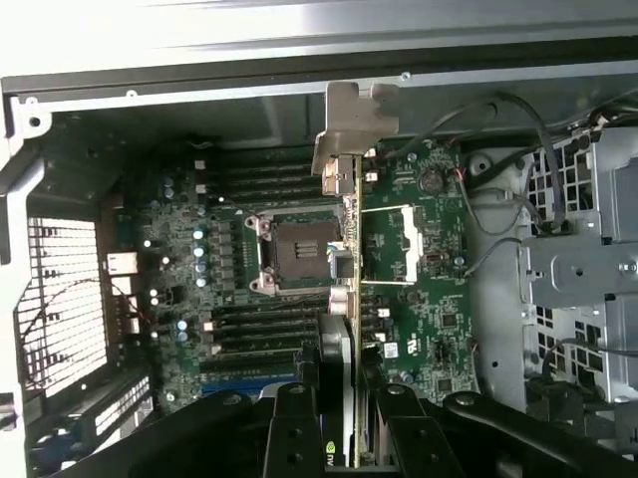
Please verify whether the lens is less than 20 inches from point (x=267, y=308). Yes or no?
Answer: yes
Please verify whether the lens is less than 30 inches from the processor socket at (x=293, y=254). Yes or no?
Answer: yes
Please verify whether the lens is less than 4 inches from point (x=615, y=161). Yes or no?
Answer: no
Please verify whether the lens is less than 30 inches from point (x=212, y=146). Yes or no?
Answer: yes
